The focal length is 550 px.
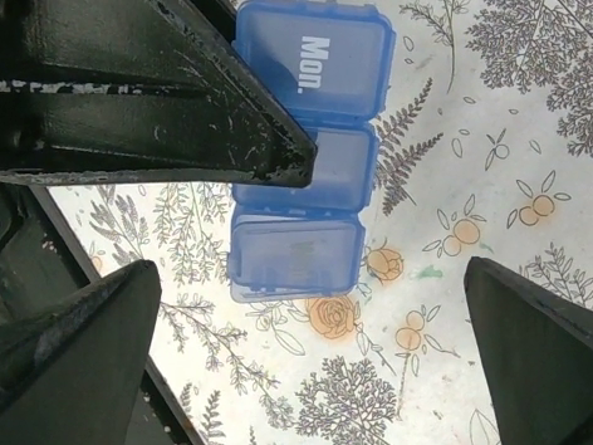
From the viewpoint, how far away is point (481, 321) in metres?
0.137

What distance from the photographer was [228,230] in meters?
0.319

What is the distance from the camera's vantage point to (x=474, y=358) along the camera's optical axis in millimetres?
260

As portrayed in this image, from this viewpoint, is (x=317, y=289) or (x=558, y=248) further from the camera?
(x=558, y=248)

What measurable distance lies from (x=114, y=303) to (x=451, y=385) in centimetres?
19.4

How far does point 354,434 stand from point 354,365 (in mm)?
36

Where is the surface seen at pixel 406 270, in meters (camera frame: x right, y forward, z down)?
(0.056, 0.274, 0.024)

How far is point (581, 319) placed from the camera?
0.097 meters

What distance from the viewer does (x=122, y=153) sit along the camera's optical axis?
14.2cm

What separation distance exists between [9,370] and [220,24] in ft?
0.337

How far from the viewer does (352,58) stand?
13.5cm

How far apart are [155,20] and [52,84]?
28mm

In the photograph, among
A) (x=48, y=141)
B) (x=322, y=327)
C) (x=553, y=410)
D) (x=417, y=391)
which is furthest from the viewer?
(x=322, y=327)

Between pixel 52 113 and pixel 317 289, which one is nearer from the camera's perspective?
pixel 52 113

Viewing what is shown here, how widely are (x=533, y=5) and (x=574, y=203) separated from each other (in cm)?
9.5

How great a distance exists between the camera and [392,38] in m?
0.135

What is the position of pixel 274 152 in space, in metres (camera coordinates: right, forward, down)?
(-0.006, 0.141, -0.018)

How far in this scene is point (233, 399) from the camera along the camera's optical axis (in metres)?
0.317

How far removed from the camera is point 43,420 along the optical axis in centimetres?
9.0

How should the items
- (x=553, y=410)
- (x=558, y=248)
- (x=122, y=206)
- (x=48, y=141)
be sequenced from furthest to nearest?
(x=122, y=206), (x=558, y=248), (x=48, y=141), (x=553, y=410)

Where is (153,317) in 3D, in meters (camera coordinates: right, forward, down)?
(-0.039, 0.151, 0.026)

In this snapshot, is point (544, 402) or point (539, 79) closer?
point (544, 402)

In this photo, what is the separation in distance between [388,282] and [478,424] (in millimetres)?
79
